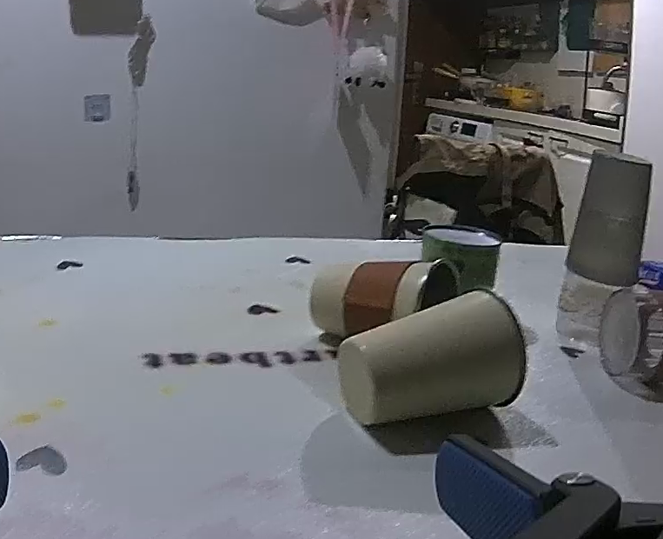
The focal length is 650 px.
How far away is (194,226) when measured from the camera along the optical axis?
1.377 metres

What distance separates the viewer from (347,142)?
142.7 cm

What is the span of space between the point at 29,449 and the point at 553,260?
721mm

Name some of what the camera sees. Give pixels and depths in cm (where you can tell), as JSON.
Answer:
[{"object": "brown band", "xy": [385, 296]}, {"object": "white table", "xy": [189, 481], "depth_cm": 31.8}, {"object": "green tin", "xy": [463, 255]}, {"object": "cream cup", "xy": [433, 359], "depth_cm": 38.4}]

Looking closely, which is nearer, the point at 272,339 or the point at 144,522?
the point at 144,522

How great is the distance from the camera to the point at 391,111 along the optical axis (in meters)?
1.437

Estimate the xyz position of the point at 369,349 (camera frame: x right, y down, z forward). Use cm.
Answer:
(2.3, 4.7, 38.2)

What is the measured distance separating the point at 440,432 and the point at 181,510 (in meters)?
0.175

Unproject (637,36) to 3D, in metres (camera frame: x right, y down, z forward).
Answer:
(1.081, -0.790, 1.970)

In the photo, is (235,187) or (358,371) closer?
(358,371)

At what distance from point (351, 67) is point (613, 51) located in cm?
135.0

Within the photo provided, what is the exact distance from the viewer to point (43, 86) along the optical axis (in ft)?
3.923

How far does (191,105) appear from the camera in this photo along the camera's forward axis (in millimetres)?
1304

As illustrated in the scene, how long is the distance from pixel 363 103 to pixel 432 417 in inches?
43.18

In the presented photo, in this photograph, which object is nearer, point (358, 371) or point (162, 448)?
point (162, 448)

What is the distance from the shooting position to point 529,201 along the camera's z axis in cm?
155.8

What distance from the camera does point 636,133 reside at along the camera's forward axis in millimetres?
2018

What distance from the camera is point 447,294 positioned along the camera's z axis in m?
0.494
